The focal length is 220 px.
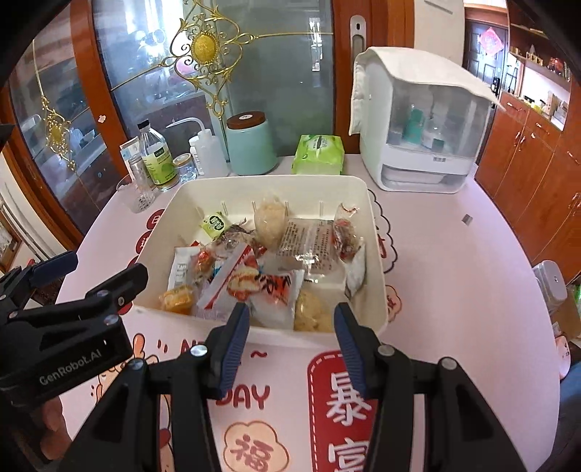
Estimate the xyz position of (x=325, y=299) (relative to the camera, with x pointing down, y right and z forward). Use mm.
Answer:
(62, 43, 272)

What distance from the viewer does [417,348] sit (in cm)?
24.3

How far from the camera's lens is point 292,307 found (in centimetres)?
24.8

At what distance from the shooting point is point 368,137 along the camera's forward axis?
40.2cm

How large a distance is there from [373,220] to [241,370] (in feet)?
0.833

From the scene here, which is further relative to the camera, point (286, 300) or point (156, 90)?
point (156, 90)

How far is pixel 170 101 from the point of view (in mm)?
416

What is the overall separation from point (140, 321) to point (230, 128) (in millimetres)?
415

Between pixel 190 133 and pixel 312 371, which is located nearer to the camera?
pixel 312 371

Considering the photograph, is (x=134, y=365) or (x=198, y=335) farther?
(x=198, y=335)

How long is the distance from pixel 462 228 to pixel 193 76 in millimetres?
700

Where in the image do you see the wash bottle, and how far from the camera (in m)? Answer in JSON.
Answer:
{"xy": [207, 153], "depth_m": 0.443}

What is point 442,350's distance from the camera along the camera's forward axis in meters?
0.233

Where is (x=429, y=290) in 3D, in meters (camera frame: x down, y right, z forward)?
(0.062, 0.213, 0.292)

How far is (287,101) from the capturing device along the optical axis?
18.28 inches

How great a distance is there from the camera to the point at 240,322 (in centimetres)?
10.2

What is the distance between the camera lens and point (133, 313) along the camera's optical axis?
30.0 centimetres

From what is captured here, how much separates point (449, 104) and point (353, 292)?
389 mm
